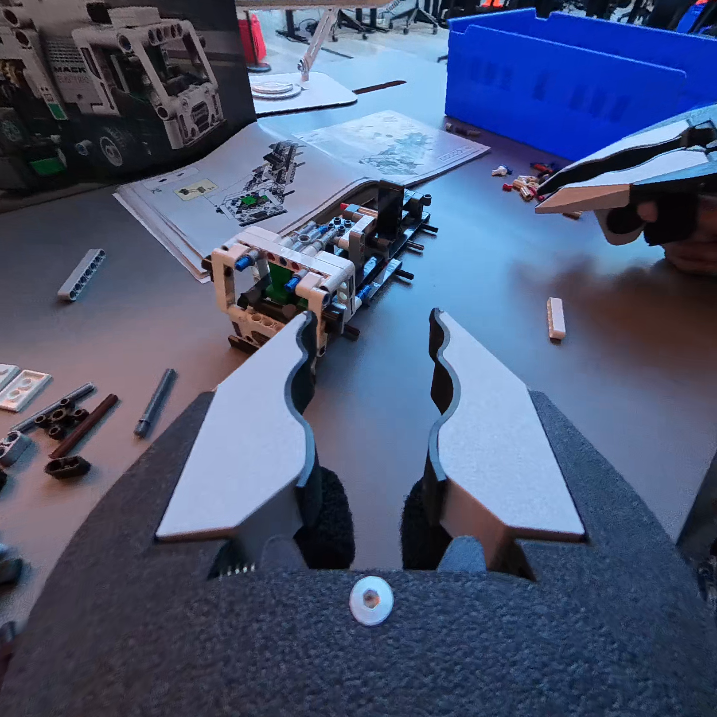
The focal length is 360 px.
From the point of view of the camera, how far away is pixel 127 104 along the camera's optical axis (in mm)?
330

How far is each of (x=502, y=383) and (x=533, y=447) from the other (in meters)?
0.02

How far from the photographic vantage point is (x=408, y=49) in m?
3.71

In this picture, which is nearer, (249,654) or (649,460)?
(249,654)

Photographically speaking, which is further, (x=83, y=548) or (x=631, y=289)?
(x=631, y=289)

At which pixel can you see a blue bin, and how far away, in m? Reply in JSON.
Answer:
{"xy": [574, 74], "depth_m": 0.366}

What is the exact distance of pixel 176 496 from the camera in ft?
0.23

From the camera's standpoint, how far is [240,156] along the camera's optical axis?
1.227ft

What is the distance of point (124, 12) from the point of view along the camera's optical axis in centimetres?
29.4

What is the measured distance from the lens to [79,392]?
209 millimetres

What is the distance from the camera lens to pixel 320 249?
0.20 meters

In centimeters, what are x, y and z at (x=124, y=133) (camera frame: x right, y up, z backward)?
(-21.6, 21.0, -34.2)

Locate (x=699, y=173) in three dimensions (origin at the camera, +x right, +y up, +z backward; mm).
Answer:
(207, 112, -203)

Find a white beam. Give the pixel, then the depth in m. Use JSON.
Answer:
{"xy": [556, 317], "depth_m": 0.240}

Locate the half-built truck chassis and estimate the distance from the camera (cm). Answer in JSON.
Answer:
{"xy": [316, 263], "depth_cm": 18.6}

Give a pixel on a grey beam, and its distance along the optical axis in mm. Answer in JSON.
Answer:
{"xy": [82, 273], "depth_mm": 268}

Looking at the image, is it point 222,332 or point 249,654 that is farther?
point 222,332

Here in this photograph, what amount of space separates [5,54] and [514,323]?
0.42m

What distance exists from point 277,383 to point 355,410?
0.369ft

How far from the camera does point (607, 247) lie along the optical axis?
1.007ft

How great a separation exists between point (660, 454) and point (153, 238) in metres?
0.39
